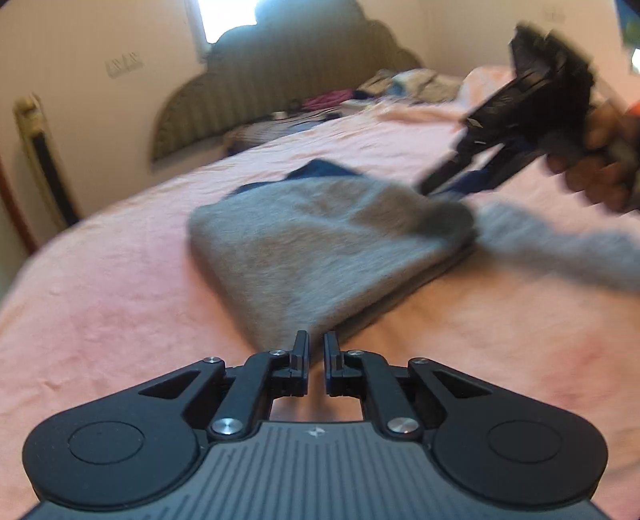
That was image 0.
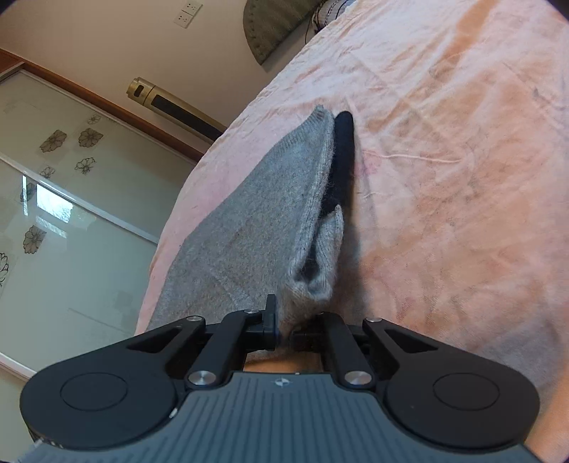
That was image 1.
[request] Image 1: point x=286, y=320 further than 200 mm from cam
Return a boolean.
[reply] false
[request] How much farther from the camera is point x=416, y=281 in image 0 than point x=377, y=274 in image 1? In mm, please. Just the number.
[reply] 65
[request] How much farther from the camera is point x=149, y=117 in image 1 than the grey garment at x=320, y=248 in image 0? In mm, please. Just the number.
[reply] 1207
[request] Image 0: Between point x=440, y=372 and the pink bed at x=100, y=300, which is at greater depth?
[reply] pink bed at x=100, y=300
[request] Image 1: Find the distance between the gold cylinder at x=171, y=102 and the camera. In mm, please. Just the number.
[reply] 1183
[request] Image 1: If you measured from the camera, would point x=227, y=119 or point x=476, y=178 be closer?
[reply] point x=476, y=178
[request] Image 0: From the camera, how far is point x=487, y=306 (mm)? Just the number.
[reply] 198
